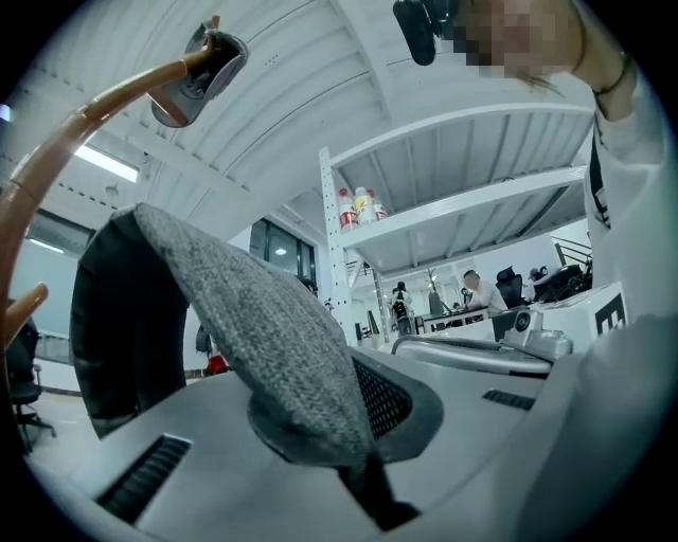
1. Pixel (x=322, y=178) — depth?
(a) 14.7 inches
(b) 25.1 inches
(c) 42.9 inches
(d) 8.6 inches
b
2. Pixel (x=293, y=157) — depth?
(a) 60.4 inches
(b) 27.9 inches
a
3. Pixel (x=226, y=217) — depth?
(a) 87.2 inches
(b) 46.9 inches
a
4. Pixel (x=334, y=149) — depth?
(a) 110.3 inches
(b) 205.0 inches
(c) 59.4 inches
c
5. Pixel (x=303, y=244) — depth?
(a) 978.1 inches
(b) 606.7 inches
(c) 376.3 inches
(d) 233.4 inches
d
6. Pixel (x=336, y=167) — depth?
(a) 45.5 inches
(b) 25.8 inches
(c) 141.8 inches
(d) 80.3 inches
b
